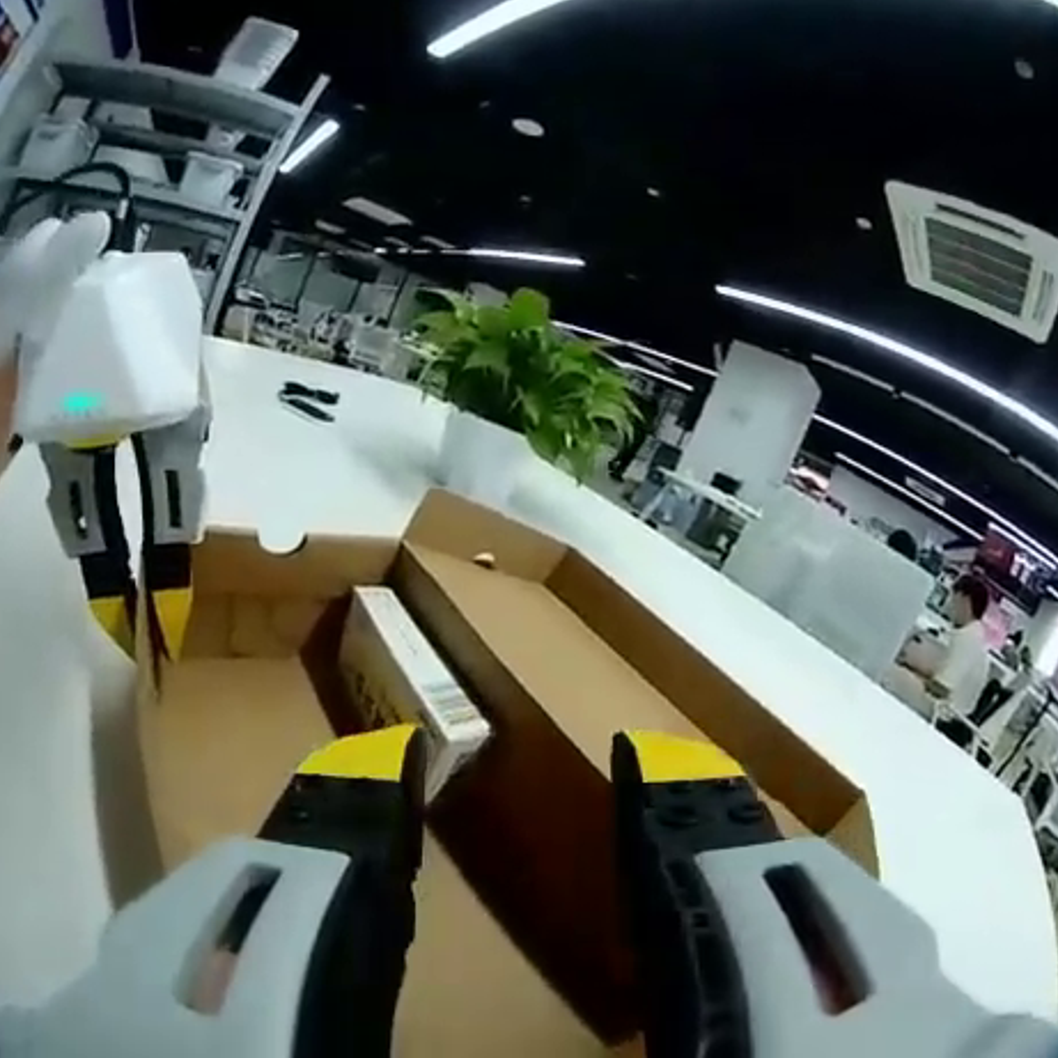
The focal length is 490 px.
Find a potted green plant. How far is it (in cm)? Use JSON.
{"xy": [533, 382], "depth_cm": 66.8}
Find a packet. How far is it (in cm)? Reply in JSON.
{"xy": [418, 691], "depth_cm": 21.1}
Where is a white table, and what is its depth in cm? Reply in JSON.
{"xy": [301, 450], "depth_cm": 65.6}
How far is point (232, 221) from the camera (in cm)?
159.6
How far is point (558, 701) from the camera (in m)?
0.210
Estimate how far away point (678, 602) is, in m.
0.701
